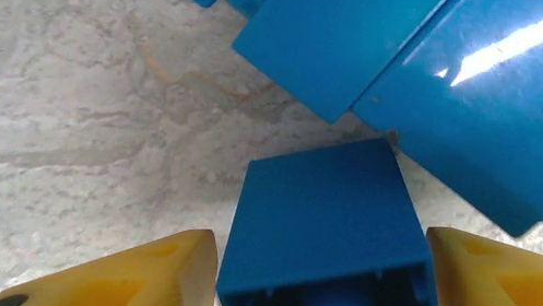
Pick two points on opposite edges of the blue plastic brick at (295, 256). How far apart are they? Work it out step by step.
Actual size ≈ 3.1 cm
Opposite edges: (222, 264), (428, 244)
Apparent size = √((428 - 222)² + (264 - 244)²) = 207 px
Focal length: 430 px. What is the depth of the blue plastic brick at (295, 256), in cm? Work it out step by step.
Depth = focal length × actual size / apparent size = 430 × 3.1 / 207 = 6.4 cm
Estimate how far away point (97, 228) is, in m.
0.109
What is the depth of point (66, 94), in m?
0.097
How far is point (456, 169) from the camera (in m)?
0.067
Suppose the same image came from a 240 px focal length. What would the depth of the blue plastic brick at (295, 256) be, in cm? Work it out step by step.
Depth = focal length × actual size / apparent size = 240 × 3.1 / 207 = 3.6 cm
